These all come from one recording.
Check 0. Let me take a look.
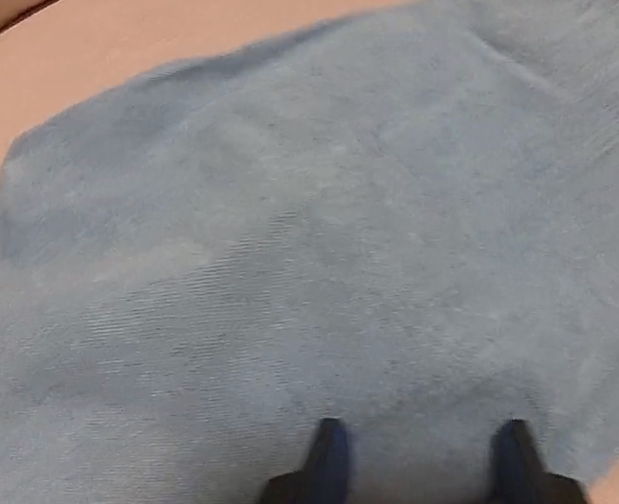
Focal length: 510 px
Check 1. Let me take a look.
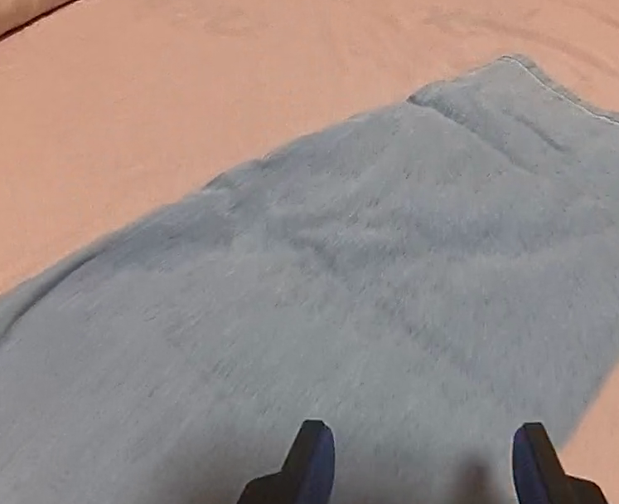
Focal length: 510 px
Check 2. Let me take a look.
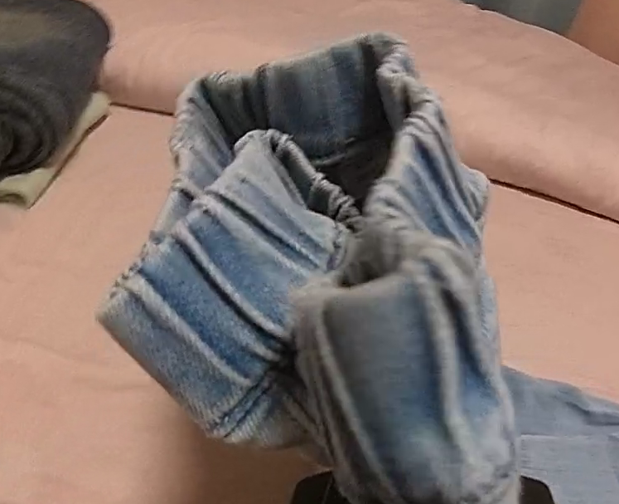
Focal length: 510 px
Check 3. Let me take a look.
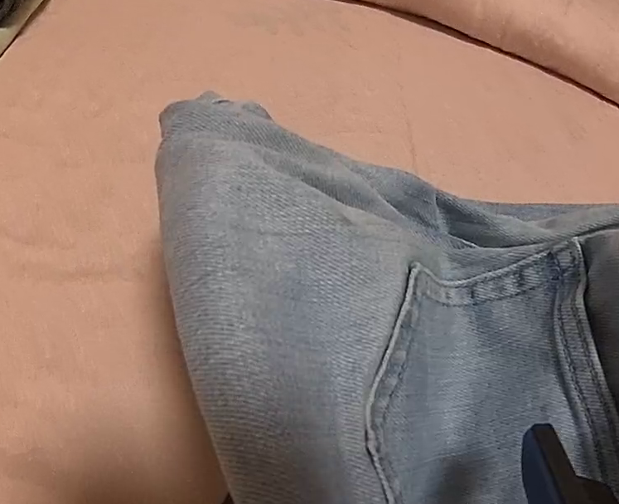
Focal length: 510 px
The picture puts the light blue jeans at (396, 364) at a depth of 12.9 centimeters.
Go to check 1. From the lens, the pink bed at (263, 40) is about 31.0 centimeters away.
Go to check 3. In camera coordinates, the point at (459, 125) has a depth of 32.8 centimeters.
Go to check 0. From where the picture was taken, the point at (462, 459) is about 10.9 centimeters away.
